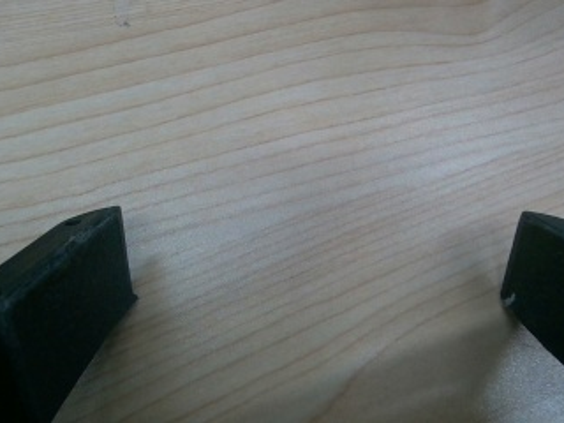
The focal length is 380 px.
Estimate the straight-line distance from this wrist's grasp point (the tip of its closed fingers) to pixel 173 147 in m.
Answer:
0.049

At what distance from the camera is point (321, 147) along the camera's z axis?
115 mm

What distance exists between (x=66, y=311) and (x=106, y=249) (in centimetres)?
1.4

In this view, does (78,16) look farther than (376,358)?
Yes

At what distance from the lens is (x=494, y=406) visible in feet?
0.284

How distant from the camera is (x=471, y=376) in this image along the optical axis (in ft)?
0.293

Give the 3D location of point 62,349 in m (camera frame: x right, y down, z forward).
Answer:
(-0.036, 0.023, 0.062)

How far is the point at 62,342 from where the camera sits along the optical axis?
6.2cm

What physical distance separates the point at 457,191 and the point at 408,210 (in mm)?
16

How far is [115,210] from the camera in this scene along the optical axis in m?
0.079

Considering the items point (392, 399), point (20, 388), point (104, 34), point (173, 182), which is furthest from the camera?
point (104, 34)

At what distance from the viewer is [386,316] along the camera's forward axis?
0.095m

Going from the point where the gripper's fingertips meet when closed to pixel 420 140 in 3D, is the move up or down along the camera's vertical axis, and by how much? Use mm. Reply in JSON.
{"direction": "up", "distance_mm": 29}

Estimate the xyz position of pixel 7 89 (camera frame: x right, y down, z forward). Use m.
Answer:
(-0.087, -0.039, 0.120)

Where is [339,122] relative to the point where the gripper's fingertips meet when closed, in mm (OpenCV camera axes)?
(9, -35, 5)

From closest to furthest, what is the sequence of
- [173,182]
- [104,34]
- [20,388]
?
[20,388] → [173,182] → [104,34]

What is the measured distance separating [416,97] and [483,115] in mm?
22

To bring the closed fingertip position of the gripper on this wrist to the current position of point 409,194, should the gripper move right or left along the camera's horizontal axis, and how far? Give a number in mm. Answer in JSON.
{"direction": "right", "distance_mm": 27}

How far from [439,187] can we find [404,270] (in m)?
0.028

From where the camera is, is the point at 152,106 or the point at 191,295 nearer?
the point at 191,295

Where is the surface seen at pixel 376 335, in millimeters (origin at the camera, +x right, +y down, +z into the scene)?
(23, 30, 93)

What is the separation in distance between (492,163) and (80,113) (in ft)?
0.414

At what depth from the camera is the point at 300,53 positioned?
13.0 centimetres

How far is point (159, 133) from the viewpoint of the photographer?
115 mm

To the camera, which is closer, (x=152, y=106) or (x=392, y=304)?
(x=392, y=304)

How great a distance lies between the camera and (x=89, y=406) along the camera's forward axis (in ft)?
0.279

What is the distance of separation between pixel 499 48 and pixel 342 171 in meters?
0.077
